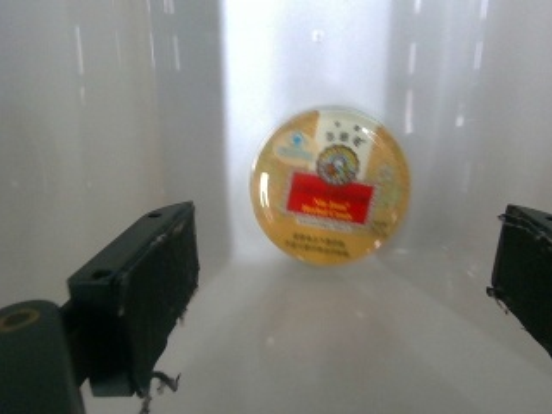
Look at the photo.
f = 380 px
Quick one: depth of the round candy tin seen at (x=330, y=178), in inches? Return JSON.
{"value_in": 7.2}
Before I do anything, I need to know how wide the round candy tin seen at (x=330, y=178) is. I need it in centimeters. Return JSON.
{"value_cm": 7.8}
